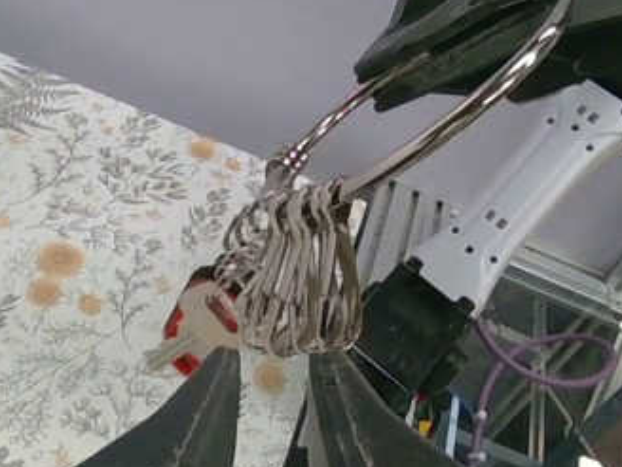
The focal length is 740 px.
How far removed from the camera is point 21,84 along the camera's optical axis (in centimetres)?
79.5

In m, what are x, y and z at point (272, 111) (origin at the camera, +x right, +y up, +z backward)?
(-0.045, 0.139, -0.853)

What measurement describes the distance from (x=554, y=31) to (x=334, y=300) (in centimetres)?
7.6

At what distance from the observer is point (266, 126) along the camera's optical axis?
2.844 feet

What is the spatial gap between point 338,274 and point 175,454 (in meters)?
0.074

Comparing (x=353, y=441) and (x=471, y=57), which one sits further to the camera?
(x=471, y=57)

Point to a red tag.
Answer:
[186,363]

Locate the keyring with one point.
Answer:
[292, 266]

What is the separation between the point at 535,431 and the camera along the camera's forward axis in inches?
26.41

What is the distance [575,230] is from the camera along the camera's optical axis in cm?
84.5

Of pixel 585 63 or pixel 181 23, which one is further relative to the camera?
pixel 181 23

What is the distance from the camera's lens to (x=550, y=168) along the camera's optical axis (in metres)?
0.539

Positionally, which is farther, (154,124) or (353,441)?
(154,124)

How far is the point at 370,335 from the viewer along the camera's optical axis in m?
0.530

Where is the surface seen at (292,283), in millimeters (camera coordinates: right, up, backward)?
(-4, -11, -157)

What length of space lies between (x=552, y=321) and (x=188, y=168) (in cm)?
42.4

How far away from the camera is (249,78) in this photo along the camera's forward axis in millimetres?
836

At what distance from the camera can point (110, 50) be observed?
0.851 m

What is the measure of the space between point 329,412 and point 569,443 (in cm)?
63.8
